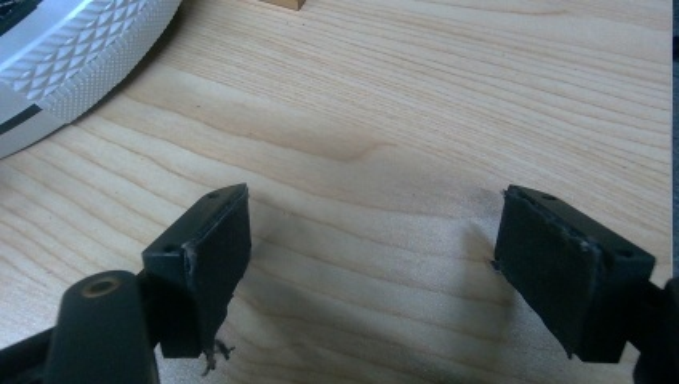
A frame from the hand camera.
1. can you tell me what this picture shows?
two black gripper fingers are held open over a pale wood-grain surface, with a curved white textured object partly in view at the upper left.
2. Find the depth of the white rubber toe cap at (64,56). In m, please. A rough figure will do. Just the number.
0.11
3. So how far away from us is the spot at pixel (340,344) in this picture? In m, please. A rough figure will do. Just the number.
0.09
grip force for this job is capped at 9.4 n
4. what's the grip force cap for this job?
9.4 n
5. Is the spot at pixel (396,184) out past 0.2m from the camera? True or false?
false
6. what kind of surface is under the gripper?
it's a light wood-grain surface.
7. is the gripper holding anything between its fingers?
no, it's empty
